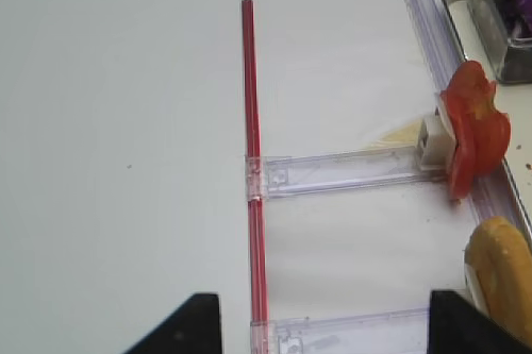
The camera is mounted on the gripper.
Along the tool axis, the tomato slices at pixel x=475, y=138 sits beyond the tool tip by 20.0 centimeters.
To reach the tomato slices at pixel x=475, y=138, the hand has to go right.
